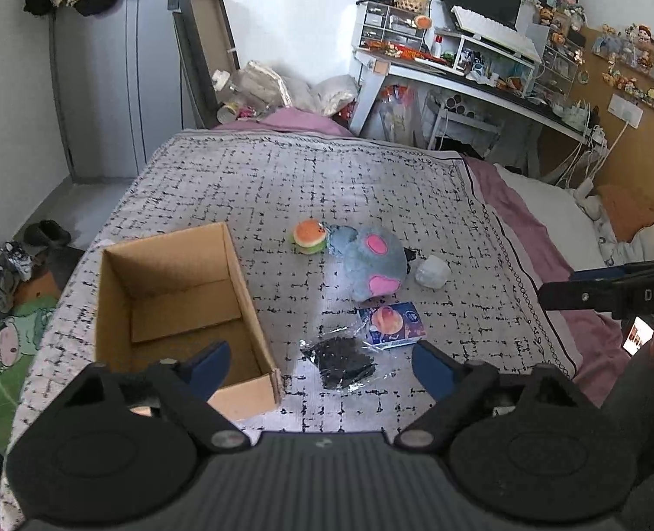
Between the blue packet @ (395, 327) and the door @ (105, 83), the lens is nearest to the blue packet.
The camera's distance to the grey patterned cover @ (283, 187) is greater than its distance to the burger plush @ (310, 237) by 144 mm.
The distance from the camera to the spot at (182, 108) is 1167 mm.
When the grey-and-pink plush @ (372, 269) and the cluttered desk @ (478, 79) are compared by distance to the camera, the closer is the grey-and-pink plush.
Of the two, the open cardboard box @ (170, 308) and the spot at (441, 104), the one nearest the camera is the open cardboard box @ (170, 308).
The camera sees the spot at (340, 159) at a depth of 710 mm.
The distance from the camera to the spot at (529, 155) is 1291 mm.
